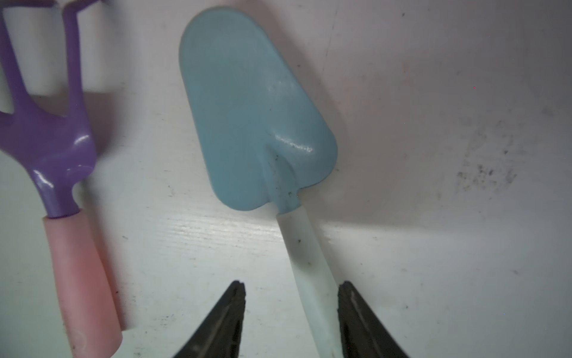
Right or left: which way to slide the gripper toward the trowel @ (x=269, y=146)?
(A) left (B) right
A

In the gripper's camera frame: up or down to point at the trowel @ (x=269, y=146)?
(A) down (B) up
B

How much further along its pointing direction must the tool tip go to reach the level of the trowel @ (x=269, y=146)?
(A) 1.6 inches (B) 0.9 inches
A

